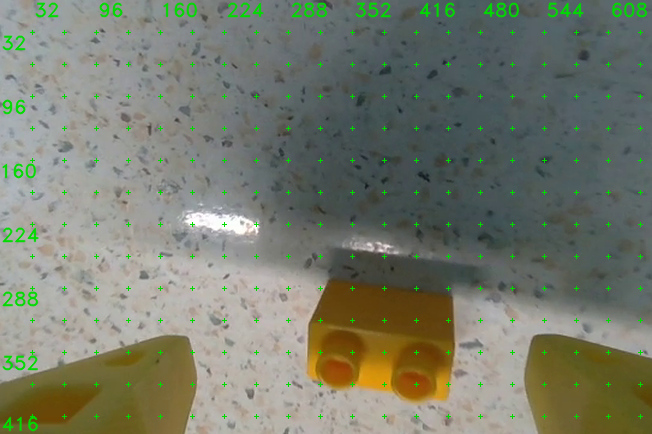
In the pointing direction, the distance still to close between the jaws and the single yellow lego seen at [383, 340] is 0.7 cm.
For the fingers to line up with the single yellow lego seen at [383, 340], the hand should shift 0.5 cm right.
